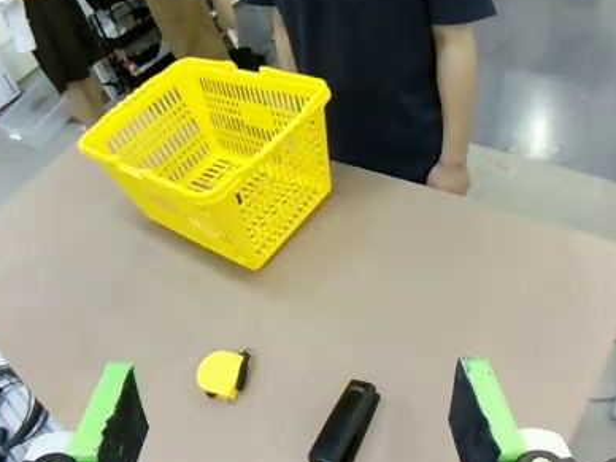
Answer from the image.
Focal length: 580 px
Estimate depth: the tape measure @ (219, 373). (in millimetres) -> approximately 711 mm
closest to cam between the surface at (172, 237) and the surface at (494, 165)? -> the surface at (172, 237)
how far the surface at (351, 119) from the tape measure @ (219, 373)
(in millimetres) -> approximately 474 mm
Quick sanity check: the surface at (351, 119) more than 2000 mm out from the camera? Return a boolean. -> false
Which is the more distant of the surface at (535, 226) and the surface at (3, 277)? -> the surface at (3, 277)
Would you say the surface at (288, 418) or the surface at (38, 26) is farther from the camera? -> the surface at (38, 26)
